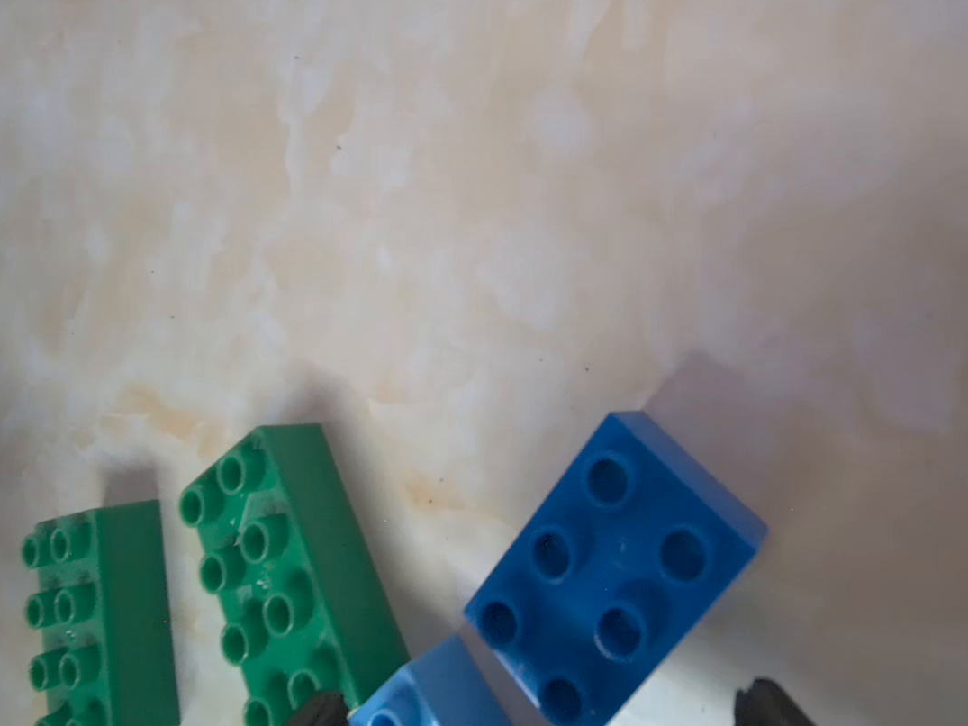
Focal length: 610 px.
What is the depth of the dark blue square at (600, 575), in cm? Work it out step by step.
Real span ≈ 3.2 cm
Edges: (534, 517), (679, 643)
Apparent span = √((679 - 534)² + (643 - 517)²) = 192 px
Depth = focal length · real span / apparent span = 610 · 3.2 / 192 = 10.2 cm
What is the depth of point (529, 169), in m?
0.142
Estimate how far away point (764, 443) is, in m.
0.116
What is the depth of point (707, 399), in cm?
12.2
